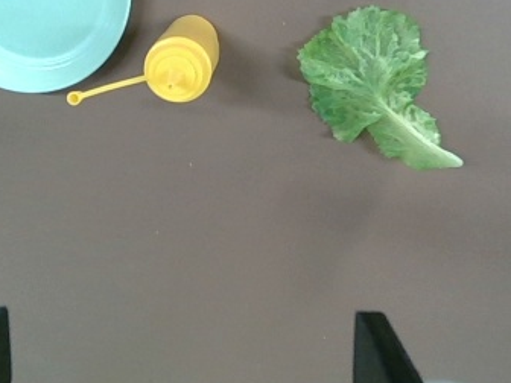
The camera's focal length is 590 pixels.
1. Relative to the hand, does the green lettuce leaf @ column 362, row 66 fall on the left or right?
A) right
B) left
A) right
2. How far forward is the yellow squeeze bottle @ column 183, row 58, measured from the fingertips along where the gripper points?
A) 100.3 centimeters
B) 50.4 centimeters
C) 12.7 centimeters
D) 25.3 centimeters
D) 25.3 centimeters
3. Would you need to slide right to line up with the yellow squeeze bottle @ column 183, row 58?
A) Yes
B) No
B) No
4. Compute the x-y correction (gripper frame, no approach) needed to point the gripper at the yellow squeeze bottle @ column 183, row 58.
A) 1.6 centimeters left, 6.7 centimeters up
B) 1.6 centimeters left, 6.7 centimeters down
A) 1.6 centimeters left, 6.7 centimeters up
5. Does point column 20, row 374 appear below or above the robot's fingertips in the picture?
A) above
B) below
B) below
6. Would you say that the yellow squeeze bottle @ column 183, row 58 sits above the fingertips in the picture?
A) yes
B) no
A) yes
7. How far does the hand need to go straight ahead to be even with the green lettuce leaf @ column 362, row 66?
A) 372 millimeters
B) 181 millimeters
A) 372 millimeters
